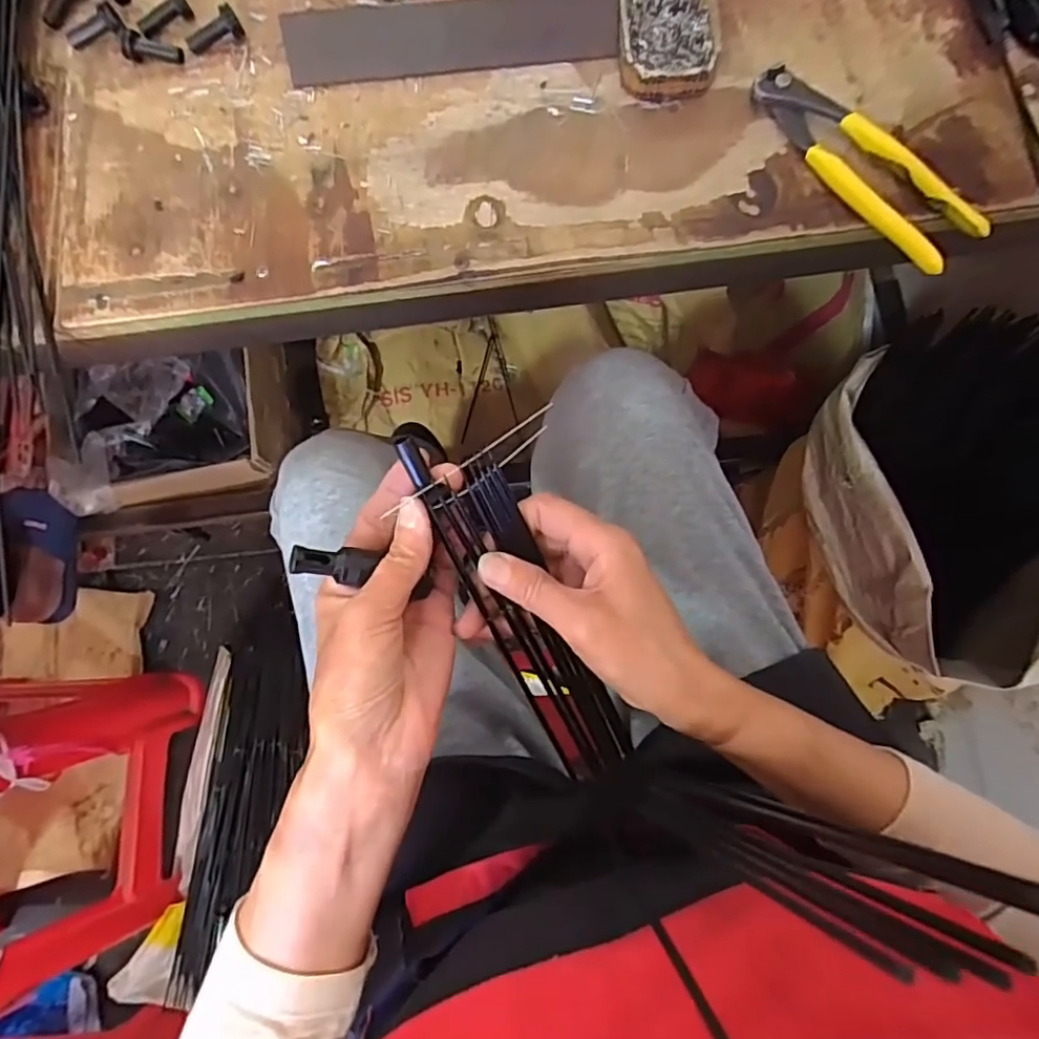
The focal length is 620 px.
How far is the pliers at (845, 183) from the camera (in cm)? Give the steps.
Edge pixels: (752, 88), (944, 260)
Real span across the line of sight ≈ 15.6 cm
Span in pixels = sqrt((944 - 752)^2 + (260 - 88)^2) = 258 px
Distance from the camera = focal length * real span / span in pixels = 620 * 15.6 / 258 = 37.5 cm
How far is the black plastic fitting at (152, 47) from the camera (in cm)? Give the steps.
Edge pixels: (120, 39), (184, 63)
Real span across the line of sight ≈ 4.6 cm
Span in pixels = sqrt((184 - 120)^2 + (63 - 39)^2) = 68 px
Distance from the camera = focal length * real span / span in pixels = 620 * 4.6 / 68 = 41.9 cm
